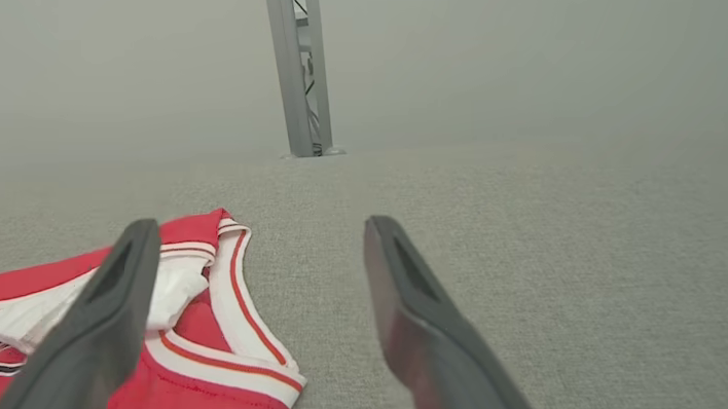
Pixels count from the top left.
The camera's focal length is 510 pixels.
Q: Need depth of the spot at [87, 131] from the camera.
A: 29.4 in.
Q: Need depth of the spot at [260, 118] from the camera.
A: 29.7 in.
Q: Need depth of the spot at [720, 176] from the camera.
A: 16.4 in.
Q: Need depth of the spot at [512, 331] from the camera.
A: 10.9 in.
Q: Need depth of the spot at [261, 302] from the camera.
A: 11.6 in.
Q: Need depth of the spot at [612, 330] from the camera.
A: 11.0 in.
